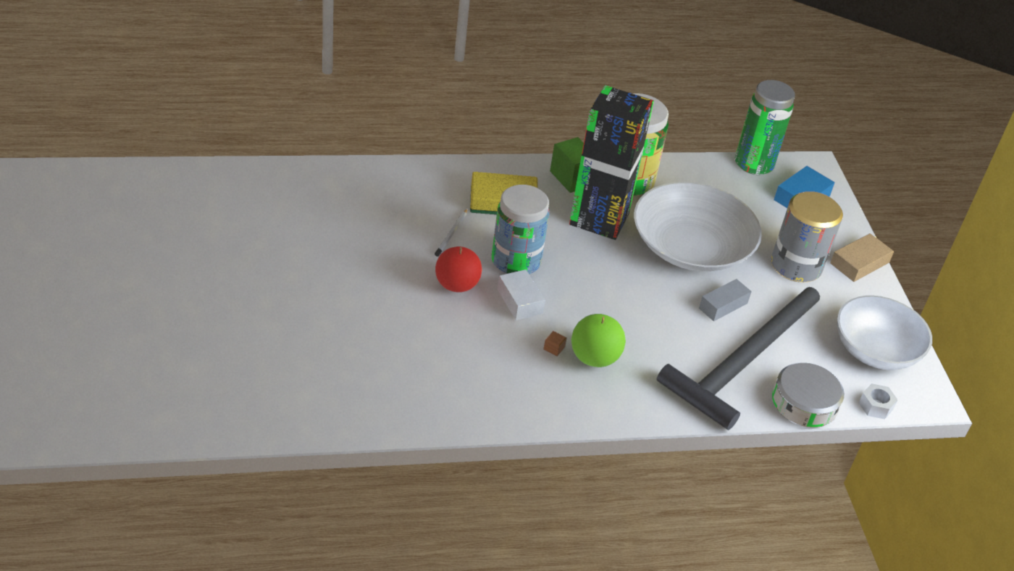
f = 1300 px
> Say whether the cube @ <555, 343> is located less than 3 m from the camera that shot this. (Y/N)
Y.
> The cube @ <555, 343> and the bowl @ <883, 332>: distance? Report lengths in metres.
Approximately 0.46 m.
> Estimate the true distance between pixel <381, 478> and the hammer @ <734, 363>. Report lengths in metres.
Approximately 1.13 m.
> Distance of the bowl @ <883, 332> from the lens? Report lengths in metres.
Approximately 1.75 m.
